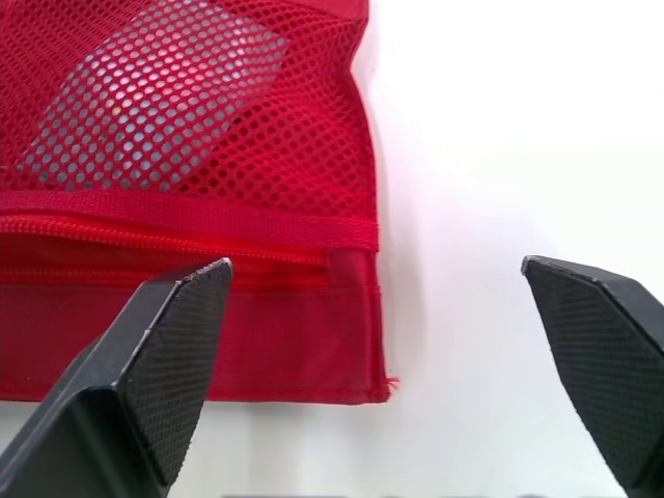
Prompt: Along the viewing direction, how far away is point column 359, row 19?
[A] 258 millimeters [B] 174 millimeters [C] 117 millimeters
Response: [B] 174 millimeters

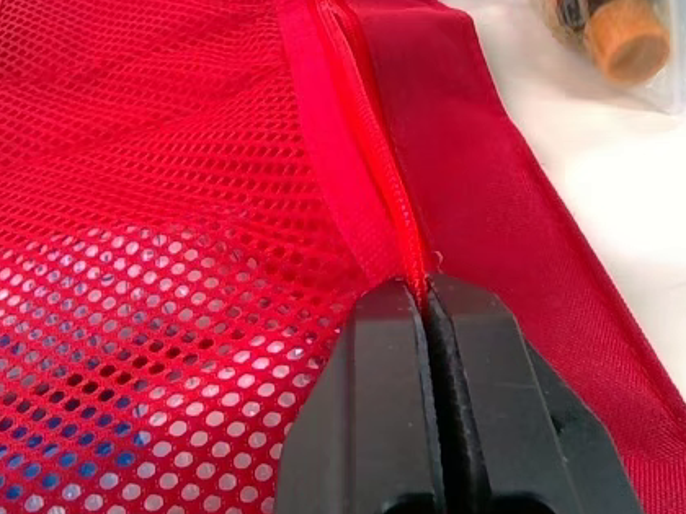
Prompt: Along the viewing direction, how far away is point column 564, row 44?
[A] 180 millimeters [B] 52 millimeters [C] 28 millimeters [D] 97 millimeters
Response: [A] 180 millimeters

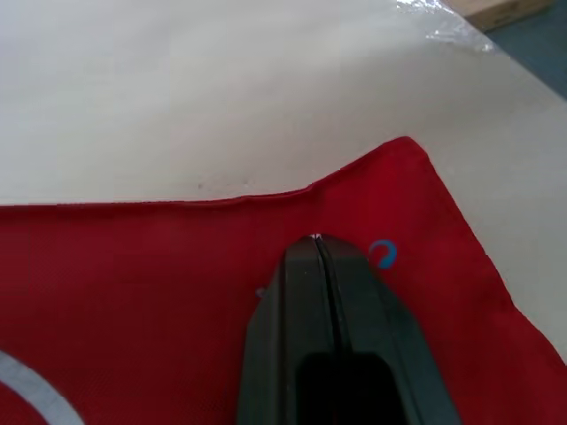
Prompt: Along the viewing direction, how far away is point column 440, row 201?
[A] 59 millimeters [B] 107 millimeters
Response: [B] 107 millimeters

